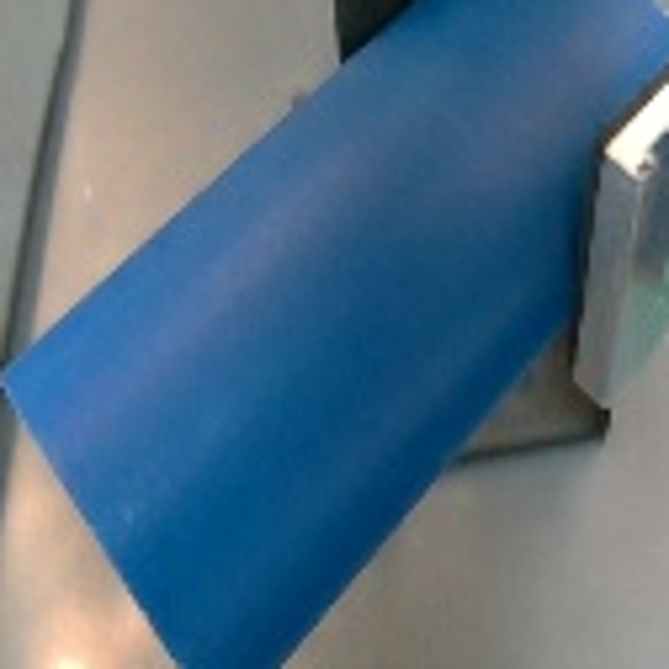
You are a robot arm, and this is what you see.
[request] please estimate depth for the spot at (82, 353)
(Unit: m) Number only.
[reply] 0.107
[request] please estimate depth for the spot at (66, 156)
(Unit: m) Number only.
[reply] 0.404
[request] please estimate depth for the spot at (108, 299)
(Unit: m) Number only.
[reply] 0.112
